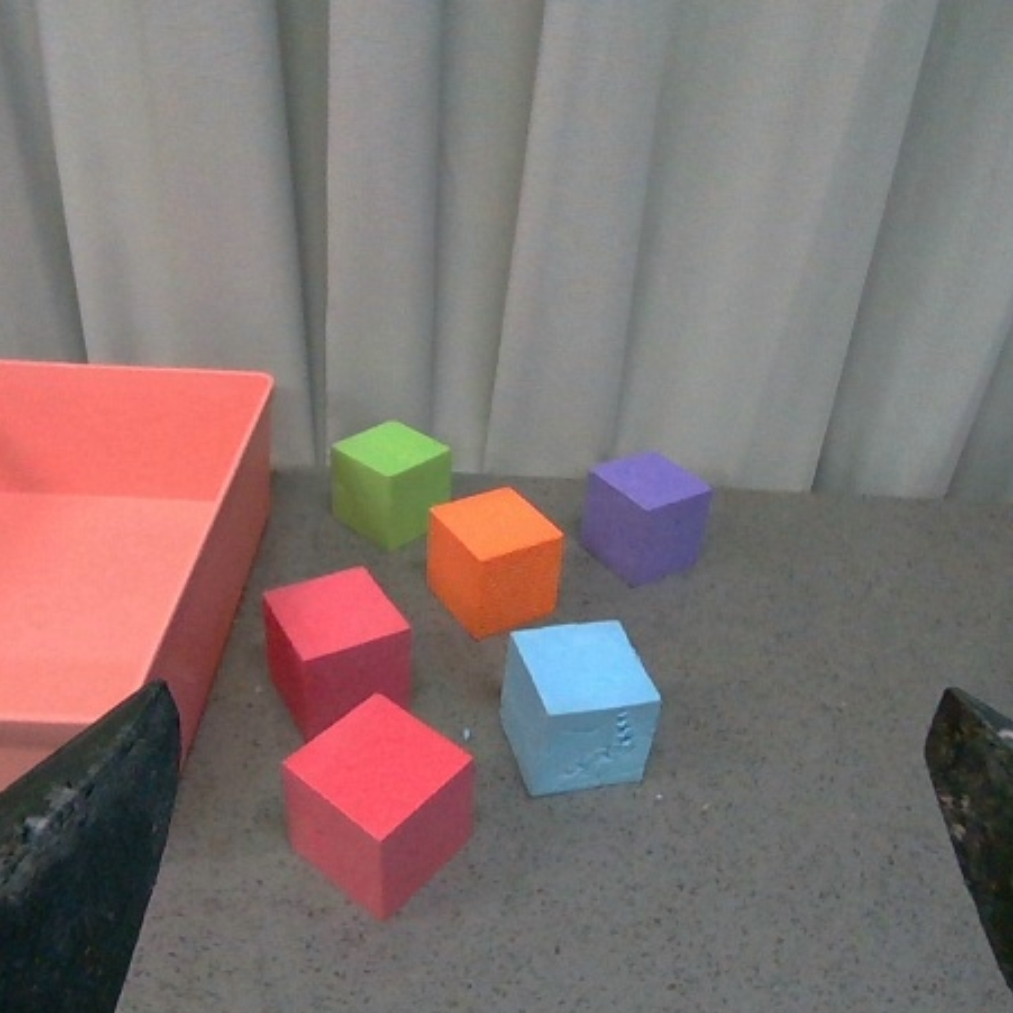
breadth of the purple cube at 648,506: 8.0 cm
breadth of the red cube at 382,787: 8.2 cm
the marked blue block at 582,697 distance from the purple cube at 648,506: 19.0 cm
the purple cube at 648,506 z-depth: 57.8 cm
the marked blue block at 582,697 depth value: 42.8 cm
